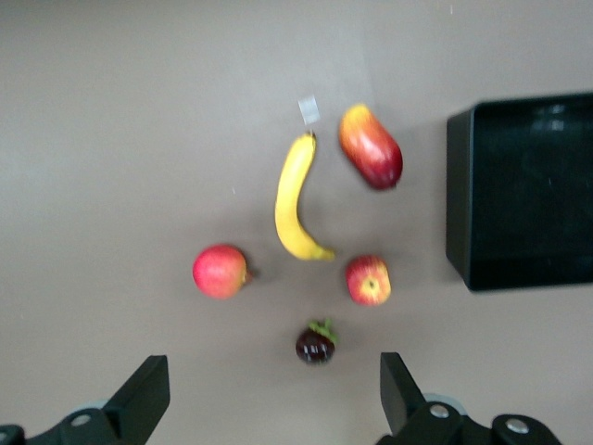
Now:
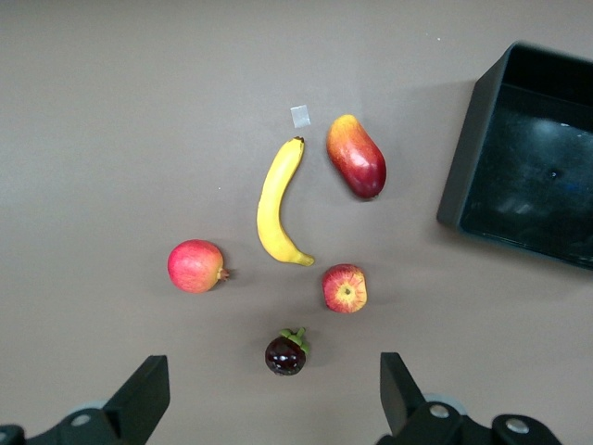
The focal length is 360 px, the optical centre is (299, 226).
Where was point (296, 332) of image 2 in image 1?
[324, 323]
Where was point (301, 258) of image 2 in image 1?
[322, 253]
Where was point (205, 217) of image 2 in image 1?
[222, 220]
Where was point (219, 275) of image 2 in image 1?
[243, 279]
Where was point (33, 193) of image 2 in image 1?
[51, 212]
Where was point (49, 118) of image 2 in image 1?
[54, 135]
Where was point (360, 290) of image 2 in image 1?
[384, 283]
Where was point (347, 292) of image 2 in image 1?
[372, 286]
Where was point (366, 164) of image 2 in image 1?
[381, 156]
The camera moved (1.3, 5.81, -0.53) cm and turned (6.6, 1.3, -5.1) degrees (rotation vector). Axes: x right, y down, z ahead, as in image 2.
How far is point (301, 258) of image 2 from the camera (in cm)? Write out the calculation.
Same point in image 1: (322, 253)
Lens distortion: small
Without the rotation = (322, 253) rotated by (-6.6, -1.3, 5.1) degrees = (310, 297)
Disparity in y = 297 - 258 = 39 px
Pixels from centre = 297 - 226 = 71 px
Depth = (focal length × move down - pixels from centre × move ahead) / disparity = (360 × 5.81 - 71 × (-0.53)) / 39 = (2091.6 - (-37.63)) / 39 = 2129.23 / 39 = 54.6 cm
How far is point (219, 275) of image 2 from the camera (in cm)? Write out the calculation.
Same point in image 1: (243, 279)
Lens distortion: small
Without the rotation = (243, 279) rotated by (-6.6, -1.3, 5.1) degrees = (227, 317)
Disparity in y = 317 - 275 = 42 px
Pixels from centre = 317 - 226 = 91 px
Depth = (focal length × move down - pixels from centre × move ahead) / disparity = (360 × 5.81 - 91 × (-0.53)) / 42 = (2091.6 - (-48.23)) / 42 = 2139.83 / 42 = 50.9 cm
